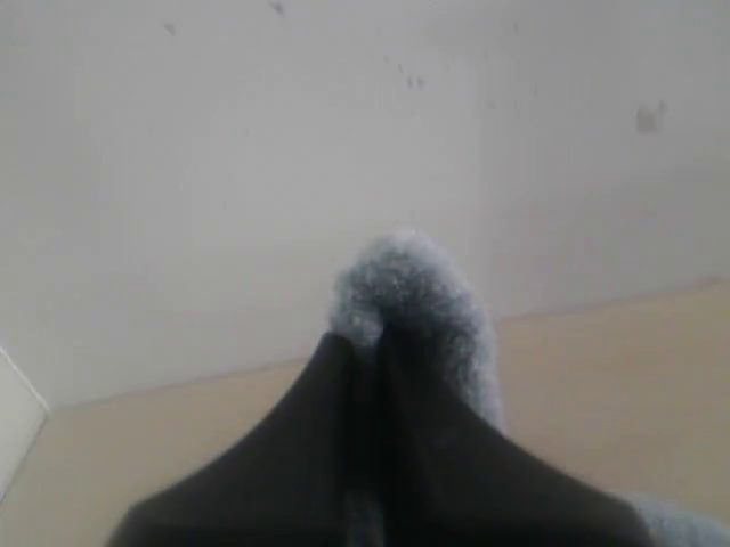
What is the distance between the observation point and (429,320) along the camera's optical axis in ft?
0.408

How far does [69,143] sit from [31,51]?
83 millimetres

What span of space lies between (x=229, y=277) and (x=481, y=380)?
520 millimetres

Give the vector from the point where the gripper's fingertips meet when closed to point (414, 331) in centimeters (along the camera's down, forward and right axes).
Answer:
(-1.3, 0.6, 1.0)

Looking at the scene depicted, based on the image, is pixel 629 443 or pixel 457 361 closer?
pixel 457 361

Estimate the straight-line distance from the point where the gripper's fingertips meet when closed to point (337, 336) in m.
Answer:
0.018

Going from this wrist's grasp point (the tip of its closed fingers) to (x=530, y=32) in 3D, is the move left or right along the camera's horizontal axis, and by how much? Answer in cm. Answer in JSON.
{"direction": "right", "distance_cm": 14.5}

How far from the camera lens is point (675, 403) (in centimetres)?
51.6

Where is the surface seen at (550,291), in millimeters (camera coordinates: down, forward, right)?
(50, 648, 215)

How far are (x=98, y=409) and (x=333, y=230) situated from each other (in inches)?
15.41

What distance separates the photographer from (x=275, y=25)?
48.5cm

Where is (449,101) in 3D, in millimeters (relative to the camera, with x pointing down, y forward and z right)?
(-136, 522, 81)

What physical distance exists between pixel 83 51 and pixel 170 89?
0.249 ft

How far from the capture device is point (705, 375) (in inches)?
21.01

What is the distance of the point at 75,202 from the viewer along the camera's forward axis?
560mm

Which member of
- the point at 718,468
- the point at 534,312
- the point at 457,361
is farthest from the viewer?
the point at 534,312

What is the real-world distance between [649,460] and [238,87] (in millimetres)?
480

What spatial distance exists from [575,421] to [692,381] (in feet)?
0.385

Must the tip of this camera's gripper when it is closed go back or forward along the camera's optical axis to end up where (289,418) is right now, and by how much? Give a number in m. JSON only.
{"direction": "back", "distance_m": 0.040}

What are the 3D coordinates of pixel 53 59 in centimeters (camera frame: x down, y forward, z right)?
(-16.4, 49.3, -26.9)

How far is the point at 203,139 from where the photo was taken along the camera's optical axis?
531 millimetres

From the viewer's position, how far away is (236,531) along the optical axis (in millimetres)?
50

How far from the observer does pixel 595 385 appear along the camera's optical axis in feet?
1.819

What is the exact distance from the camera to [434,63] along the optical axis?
1.654ft

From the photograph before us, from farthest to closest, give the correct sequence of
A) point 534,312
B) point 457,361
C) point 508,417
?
point 534,312 → point 508,417 → point 457,361

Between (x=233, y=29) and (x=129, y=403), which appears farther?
(x=129, y=403)

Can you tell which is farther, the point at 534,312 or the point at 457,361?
the point at 534,312
